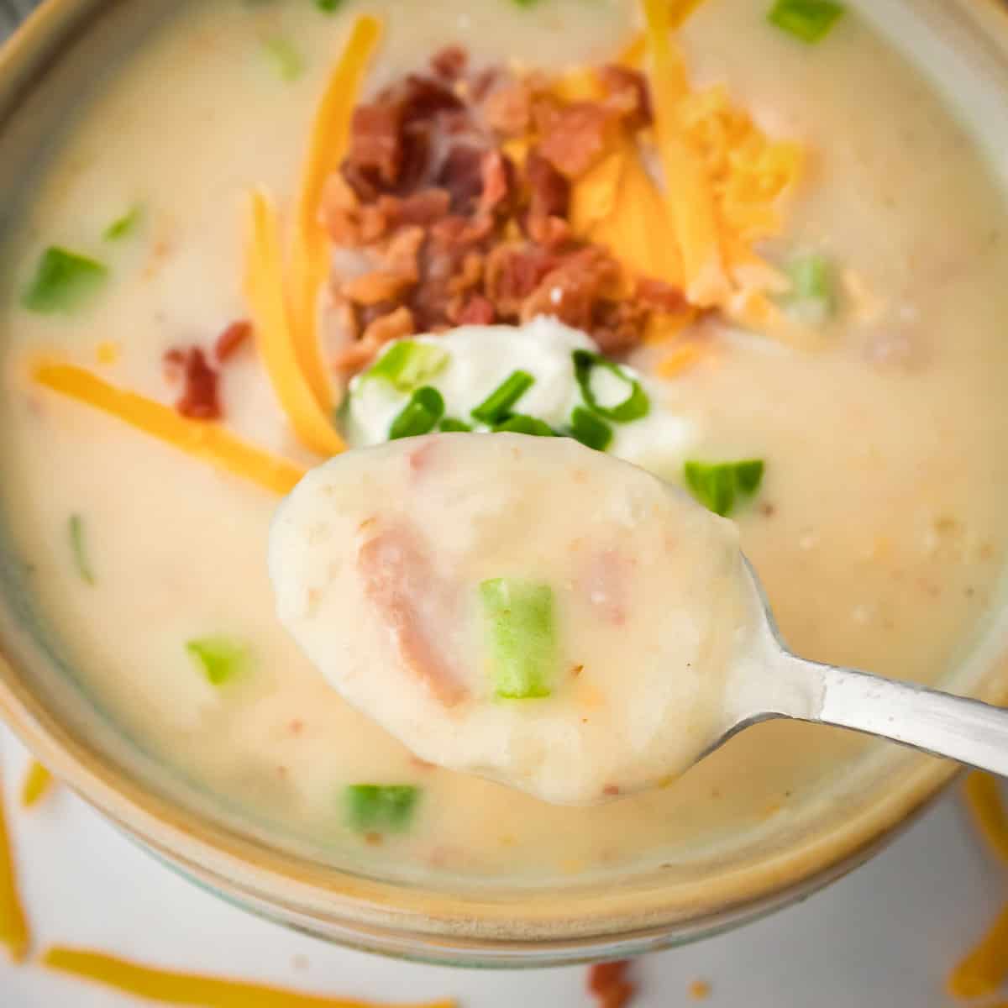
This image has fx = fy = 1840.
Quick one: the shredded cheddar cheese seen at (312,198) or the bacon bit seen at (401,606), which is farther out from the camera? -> the shredded cheddar cheese
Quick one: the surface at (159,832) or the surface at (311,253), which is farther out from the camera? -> the surface at (311,253)
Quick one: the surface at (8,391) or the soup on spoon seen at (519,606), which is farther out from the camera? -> the surface at (8,391)
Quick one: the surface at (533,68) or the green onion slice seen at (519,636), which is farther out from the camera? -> the surface at (533,68)
